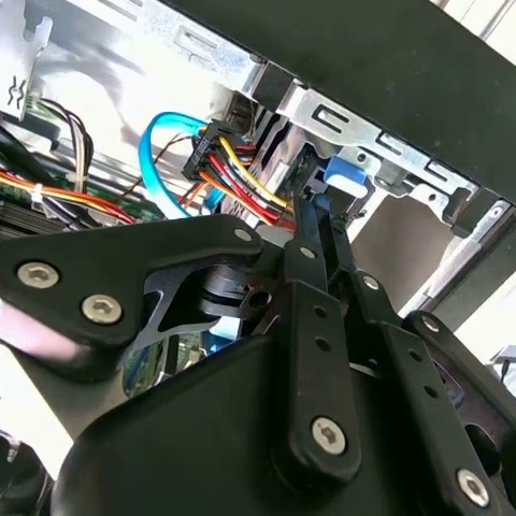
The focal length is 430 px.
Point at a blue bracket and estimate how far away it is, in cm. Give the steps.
Location: (350, 177)
Opposite edges: (326, 167), (366, 186)
Size in pixels = √((366 - 326)² + (186 - 167)²) = 44 px
True size ≈ 1.7 cm
Distance = focal length · true size / size in pixels = 430 · 1.7 / 44 = 16.6 cm
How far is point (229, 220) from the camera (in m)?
0.116
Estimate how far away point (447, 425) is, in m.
0.076
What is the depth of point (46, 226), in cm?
31.1
